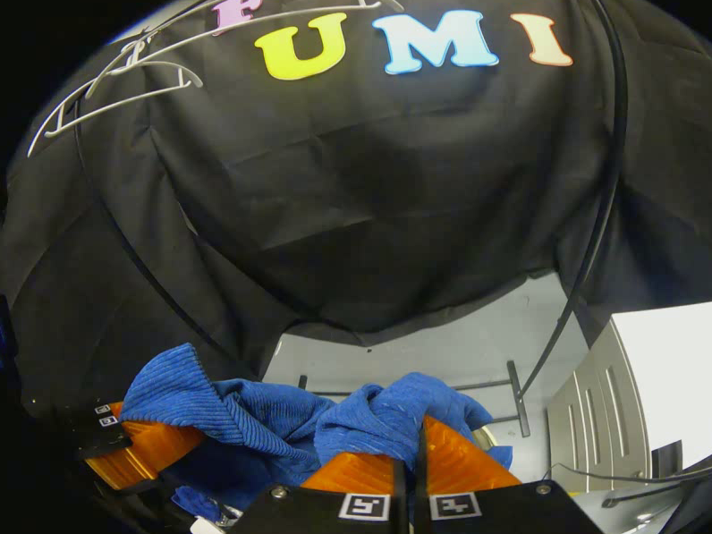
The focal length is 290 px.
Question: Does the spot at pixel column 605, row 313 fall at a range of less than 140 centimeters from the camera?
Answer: yep

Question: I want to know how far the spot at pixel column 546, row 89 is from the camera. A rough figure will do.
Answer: 58 centimeters

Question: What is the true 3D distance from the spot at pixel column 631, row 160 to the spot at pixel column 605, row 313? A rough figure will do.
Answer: 67 centimeters

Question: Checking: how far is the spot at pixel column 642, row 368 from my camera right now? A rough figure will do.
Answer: 24 centimeters

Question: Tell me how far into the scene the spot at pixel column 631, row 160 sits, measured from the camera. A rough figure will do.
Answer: 50 centimeters

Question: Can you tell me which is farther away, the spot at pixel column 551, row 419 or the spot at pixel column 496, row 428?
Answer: the spot at pixel column 496, row 428

